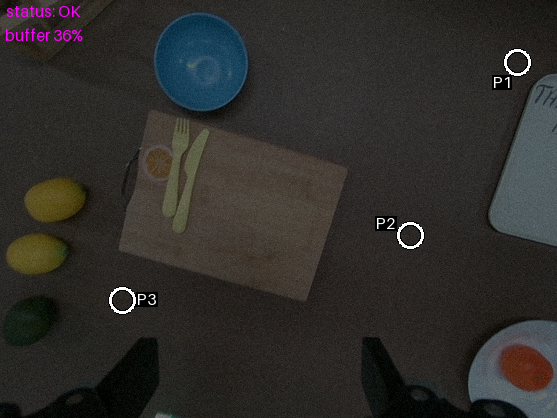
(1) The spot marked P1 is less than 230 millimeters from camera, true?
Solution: No.
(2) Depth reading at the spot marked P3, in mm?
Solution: 603
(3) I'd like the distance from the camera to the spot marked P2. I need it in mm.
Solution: 590
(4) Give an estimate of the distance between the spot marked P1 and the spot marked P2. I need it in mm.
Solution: 327
